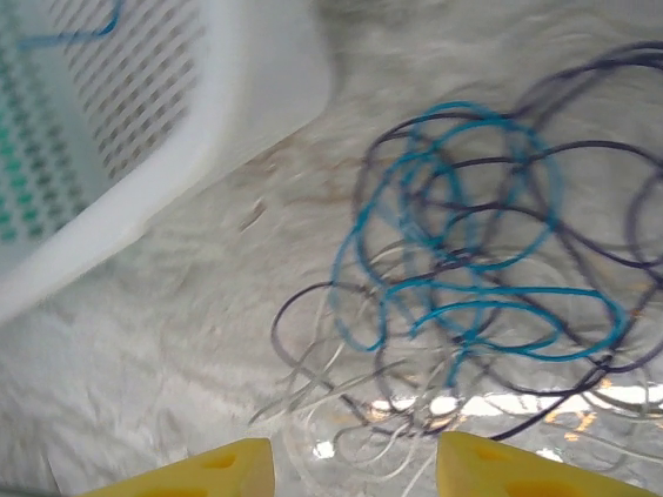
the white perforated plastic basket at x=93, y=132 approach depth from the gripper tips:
239mm
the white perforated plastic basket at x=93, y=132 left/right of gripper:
left
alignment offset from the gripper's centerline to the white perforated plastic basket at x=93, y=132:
166mm to the left; 34mm up
